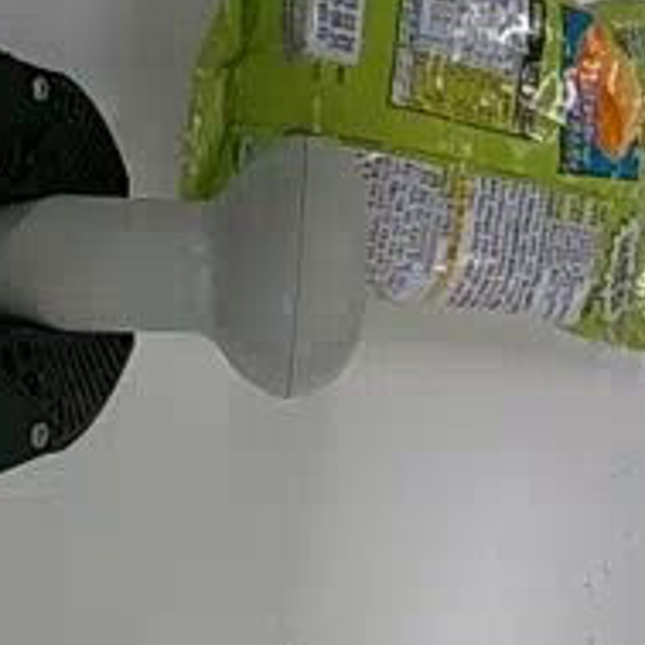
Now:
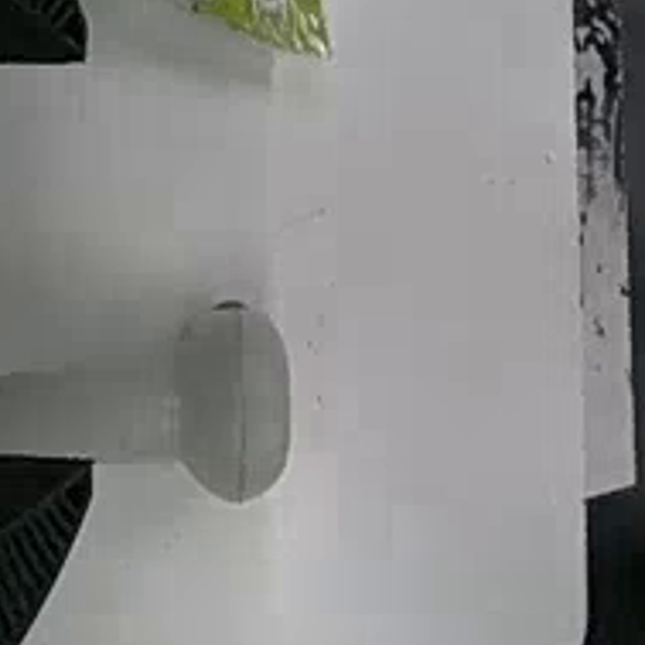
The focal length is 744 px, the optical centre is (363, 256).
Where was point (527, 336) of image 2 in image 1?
out of view
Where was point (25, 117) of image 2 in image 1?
[402, 401]
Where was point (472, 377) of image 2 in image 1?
out of view
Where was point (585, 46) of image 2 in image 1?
out of view
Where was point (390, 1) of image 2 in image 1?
out of view
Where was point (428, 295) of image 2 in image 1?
out of view
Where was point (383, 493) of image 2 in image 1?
out of view
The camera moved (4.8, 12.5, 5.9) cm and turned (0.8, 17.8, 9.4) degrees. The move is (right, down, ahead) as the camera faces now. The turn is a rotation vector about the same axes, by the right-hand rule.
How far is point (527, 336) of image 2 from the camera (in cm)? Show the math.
In image 1: out of view, so can't triangulate
Estimated depth ≈ 44.8 cm
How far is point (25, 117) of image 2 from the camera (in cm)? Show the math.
In image 1: (402, 401)
Lens distortion: small
Corrected for the turn = (402, 401) rotated by (-0.8, -17.8, -9.4) degrees = (193, 427)
Parallax in y = 427 - 117 = 310 px
Pixels from centre = 427 - 256 = 171 px
Depth = (focal length · move down - pixels from centre · move ahead) / parallax = (744 · 12.5 - 171 · 5.9) / 310 = (9300 - 1008.9) / 310 = 8291.1 / 310 = 26.7 cm
